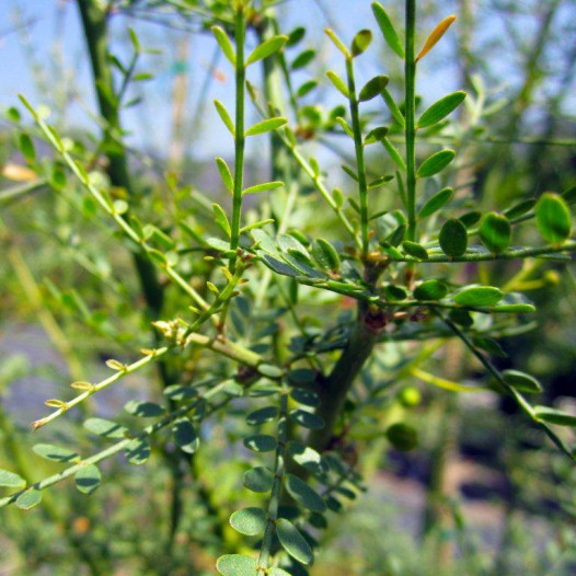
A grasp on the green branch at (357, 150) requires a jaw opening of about 0.1cm.
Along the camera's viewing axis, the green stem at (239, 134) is 12.3cm out.
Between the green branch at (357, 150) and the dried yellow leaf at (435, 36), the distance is 2.1cm.
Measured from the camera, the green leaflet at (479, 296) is 13.4cm away.
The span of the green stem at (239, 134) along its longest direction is 3.9cm.
